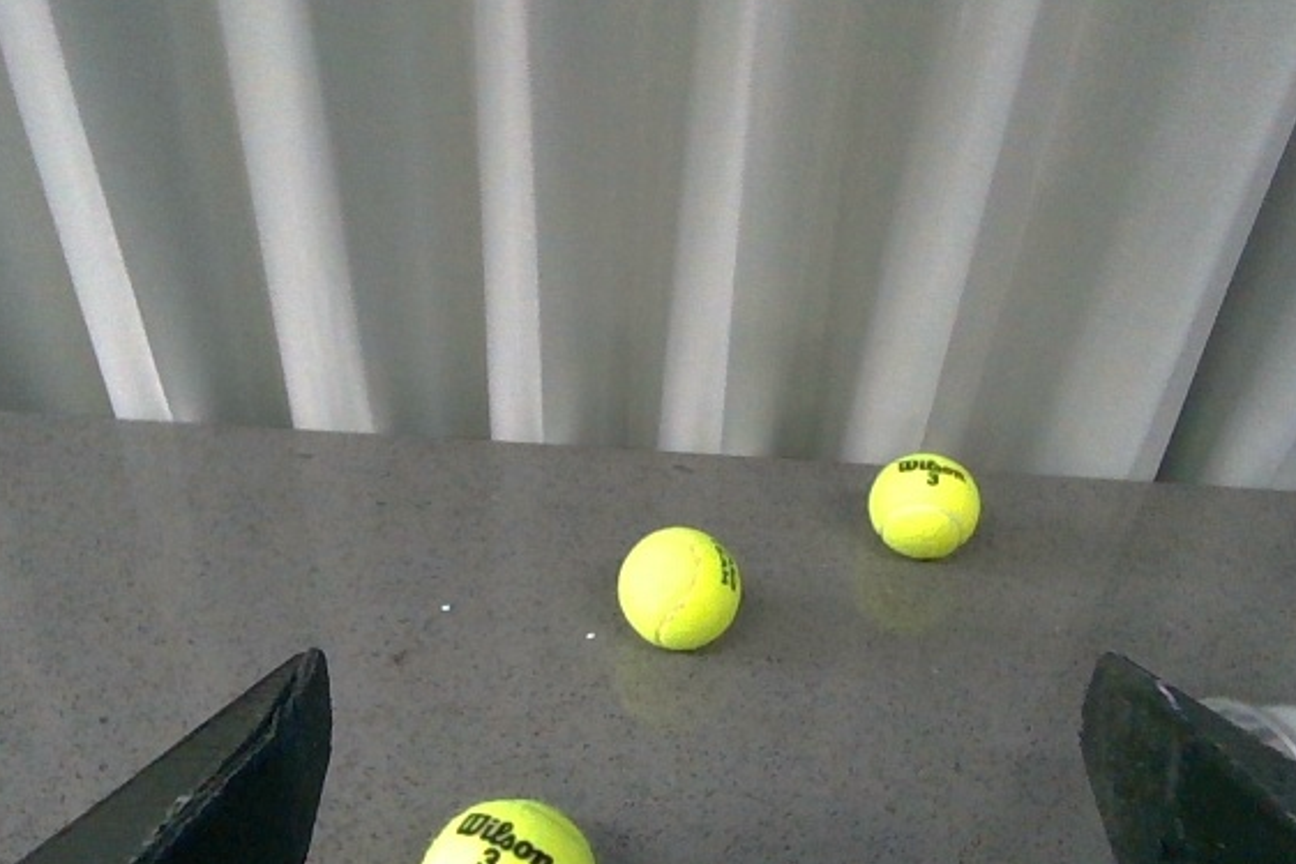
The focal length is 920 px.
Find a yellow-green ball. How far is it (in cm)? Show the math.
Position in the image: (925, 494)
Edges: (868, 505), (978, 505)
Apparent size = 978 - 868 = 110 px
Real size ≈ 6.8 cm
Distance = focal length × real size / apparent size = 920 × 6.8 / 110 = 56.9 cm
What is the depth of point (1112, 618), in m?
0.56
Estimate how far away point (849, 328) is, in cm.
67.2
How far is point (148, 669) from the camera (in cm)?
47.4
